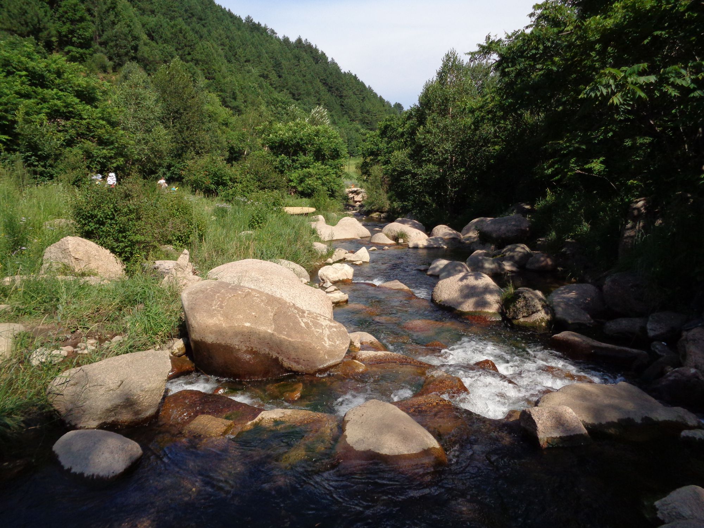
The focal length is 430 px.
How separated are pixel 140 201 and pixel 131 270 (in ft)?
5.28

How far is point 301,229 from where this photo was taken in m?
16.0

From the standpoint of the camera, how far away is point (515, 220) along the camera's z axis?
1761 centimetres

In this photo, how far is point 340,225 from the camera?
22.7 m

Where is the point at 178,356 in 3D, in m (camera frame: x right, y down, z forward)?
(-2.88, 1.53, 7.18)

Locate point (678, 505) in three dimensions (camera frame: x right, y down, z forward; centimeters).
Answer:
(294, 218, 390)

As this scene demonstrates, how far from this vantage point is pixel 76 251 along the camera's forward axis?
26.3 ft

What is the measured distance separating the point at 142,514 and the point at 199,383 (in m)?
2.68

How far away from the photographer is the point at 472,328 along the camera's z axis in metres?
9.33

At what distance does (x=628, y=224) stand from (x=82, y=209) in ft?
42.5

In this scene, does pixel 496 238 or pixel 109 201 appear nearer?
pixel 109 201

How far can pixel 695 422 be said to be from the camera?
546cm

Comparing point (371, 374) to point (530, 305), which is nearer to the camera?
point (371, 374)

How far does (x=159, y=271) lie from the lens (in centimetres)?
861

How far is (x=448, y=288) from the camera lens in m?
10.8

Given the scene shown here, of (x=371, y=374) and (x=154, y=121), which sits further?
(x=154, y=121)

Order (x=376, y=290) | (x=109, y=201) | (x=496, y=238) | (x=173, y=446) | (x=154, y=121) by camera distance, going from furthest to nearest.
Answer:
1. (x=154, y=121)
2. (x=496, y=238)
3. (x=376, y=290)
4. (x=109, y=201)
5. (x=173, y=446)

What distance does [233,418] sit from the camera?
556 centimetres

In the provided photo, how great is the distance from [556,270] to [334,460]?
11.7 meters

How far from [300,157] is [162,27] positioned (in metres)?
49.7

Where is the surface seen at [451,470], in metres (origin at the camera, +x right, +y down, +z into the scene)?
(1.09, 2.25, 4.71)

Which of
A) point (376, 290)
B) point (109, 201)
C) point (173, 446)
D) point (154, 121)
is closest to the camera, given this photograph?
point (173, 446)

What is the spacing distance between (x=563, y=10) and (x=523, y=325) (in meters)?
11.5
